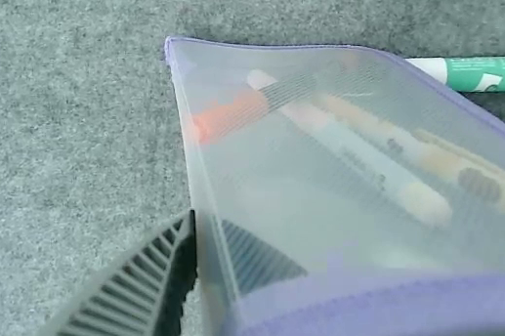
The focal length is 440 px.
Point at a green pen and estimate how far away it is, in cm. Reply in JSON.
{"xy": [483, 73], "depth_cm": 24.5}
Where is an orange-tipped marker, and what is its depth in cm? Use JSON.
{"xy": [229, 113], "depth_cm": 21.1}
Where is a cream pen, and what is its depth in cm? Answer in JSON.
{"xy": [360, 157], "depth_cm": 19.5}
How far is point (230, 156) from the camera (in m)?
0.188
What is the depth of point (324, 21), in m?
0.270
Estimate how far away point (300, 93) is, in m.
0.226
